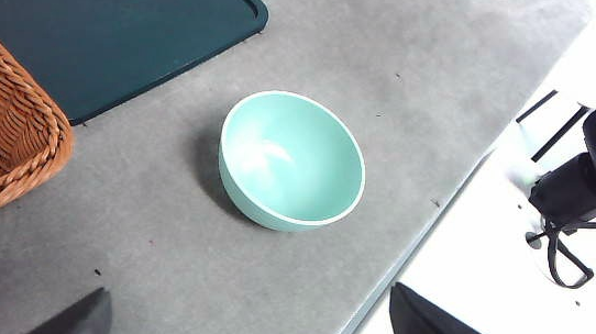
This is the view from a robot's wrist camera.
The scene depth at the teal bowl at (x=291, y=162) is 0.449 m.
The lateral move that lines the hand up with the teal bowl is 0.034 m to the right.
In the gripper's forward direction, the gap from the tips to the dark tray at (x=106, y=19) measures 0.372 m.
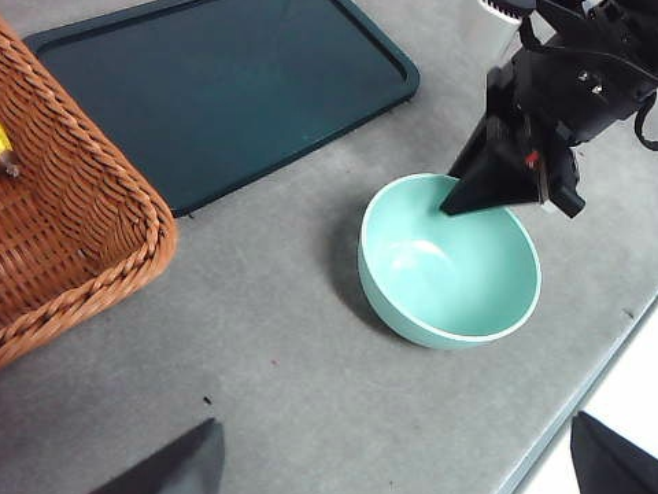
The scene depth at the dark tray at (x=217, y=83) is 0.455 m.
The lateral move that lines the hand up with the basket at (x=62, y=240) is 0.190 m to the left.
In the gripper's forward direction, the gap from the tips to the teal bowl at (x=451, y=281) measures 0.308 m.
